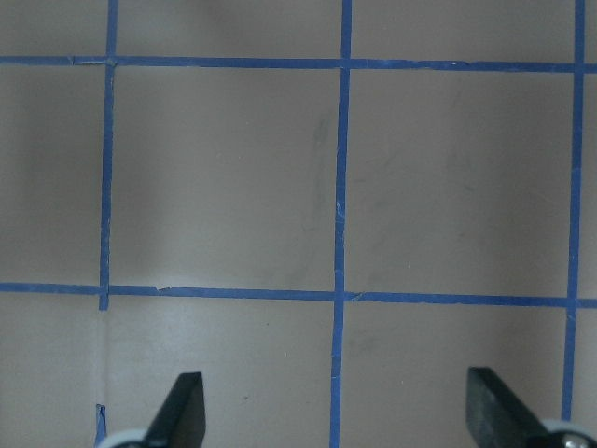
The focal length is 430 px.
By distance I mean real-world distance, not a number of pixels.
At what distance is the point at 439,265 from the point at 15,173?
45.5 cm

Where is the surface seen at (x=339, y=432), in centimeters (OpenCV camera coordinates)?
(4.0, 21.8, 45.4)

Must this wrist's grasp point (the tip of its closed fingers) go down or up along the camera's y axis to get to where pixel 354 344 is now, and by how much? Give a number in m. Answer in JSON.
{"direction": "down", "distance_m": 0.068}

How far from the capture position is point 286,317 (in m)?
0.45

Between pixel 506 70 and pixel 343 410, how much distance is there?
1.272 feet

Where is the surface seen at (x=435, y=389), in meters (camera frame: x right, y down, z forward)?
(0.140, 0.172, 0.450)

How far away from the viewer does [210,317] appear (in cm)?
45.5

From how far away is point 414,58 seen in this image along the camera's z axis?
1.455 feet

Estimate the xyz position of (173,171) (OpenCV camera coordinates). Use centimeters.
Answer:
(-13.2, -5.5, 45.2)

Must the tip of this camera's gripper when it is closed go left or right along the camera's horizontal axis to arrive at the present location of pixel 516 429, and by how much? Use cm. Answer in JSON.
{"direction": "right", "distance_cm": 4.4}

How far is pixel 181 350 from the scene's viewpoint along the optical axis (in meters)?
0.46

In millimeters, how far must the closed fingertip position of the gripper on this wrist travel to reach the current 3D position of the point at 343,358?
305

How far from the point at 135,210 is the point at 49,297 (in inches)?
5.16

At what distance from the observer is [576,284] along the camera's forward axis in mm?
444

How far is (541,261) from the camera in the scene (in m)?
0.45

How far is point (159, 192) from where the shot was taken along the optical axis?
17.84 inches

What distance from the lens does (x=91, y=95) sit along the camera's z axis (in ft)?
1.49

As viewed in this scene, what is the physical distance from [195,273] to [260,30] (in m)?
0.26

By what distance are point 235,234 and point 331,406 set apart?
206 millimetres

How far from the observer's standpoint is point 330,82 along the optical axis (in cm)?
44.6

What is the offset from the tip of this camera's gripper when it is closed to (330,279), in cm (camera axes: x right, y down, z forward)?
(2.0, 0.0, 29.1)

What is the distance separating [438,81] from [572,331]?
292 mm
